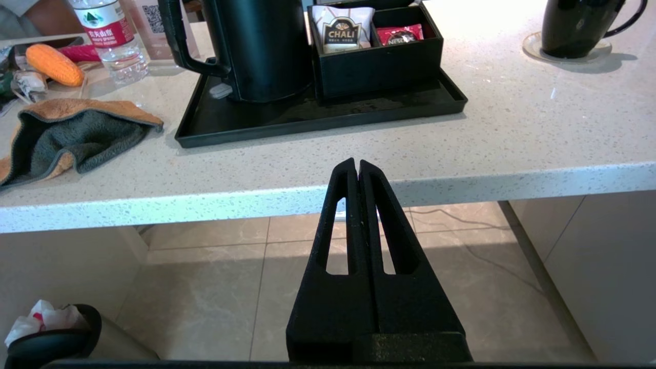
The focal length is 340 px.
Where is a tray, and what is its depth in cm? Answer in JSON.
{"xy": [222, 121], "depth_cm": 45.0}
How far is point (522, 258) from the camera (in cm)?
124.5
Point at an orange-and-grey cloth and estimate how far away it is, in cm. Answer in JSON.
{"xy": [74, 132], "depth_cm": 41.8}
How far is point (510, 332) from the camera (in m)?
1.075
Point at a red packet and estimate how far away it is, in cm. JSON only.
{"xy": [395, 35], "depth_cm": 48.5}
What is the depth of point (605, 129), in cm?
37.3
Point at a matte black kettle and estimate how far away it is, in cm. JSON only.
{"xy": [258, 36], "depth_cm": 41.8}
